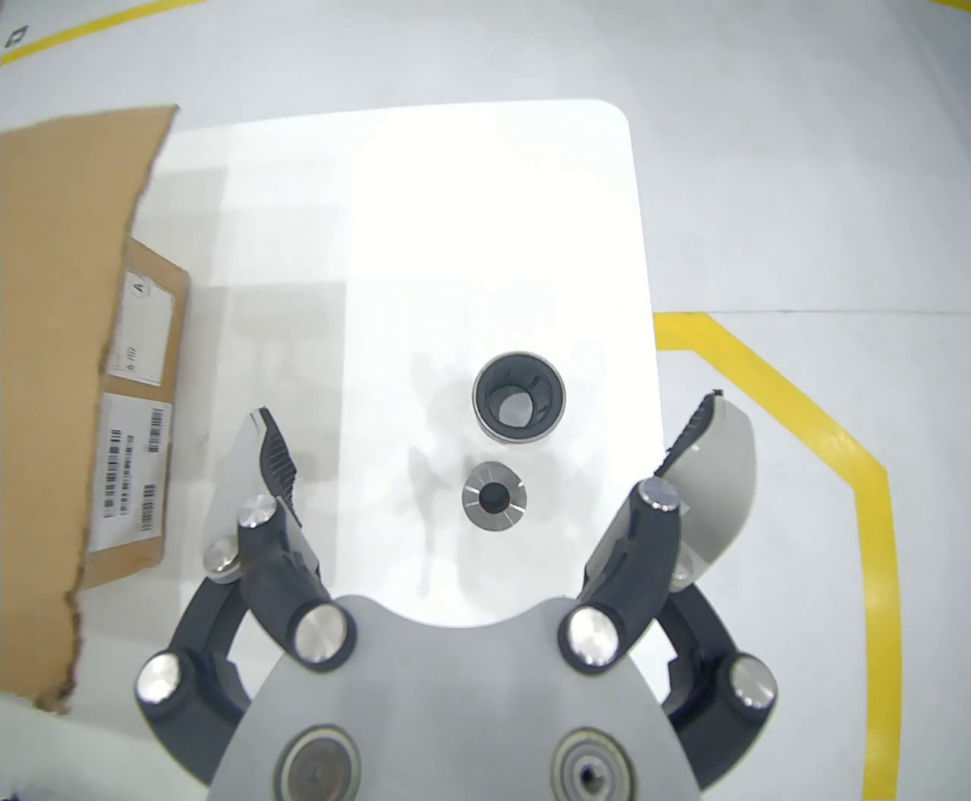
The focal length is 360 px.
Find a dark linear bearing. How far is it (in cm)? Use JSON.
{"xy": [510, 374], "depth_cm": 22.7}
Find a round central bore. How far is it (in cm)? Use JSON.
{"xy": [494, 496], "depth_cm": 21.0}
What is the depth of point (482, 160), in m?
0.30
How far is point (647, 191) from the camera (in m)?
0.97
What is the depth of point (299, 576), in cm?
7.0
